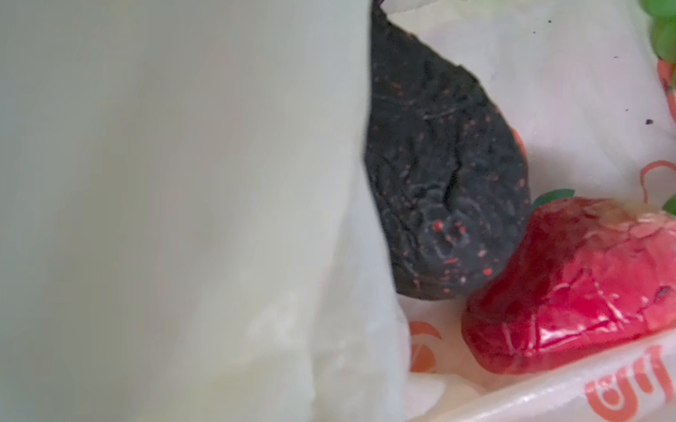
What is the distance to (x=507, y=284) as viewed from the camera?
4.24 inches

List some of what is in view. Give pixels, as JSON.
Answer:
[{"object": "plastic bag", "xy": [76, 177]}]

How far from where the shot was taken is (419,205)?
0.077 meters

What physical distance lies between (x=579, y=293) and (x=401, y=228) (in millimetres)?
55

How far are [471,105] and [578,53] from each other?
112 millimetres

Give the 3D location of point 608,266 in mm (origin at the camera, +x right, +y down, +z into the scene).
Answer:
(68, 14, 100)

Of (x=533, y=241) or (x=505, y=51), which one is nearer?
(x=533, y=241)

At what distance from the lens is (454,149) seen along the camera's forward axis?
80 millimetres

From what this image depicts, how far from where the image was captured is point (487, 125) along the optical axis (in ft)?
0.272

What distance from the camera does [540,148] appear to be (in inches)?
6.04

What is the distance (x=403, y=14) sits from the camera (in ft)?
0.455

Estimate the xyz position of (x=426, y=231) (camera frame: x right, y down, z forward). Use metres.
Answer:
(0.017, 0.004, 0.078)

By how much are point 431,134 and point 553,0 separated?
121 mm

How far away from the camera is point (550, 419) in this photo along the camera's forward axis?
9.5cm

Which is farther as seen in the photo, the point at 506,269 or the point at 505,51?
the point at 505,51

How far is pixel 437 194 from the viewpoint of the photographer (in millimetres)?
78

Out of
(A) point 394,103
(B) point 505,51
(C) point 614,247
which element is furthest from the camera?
(B) point 505,51
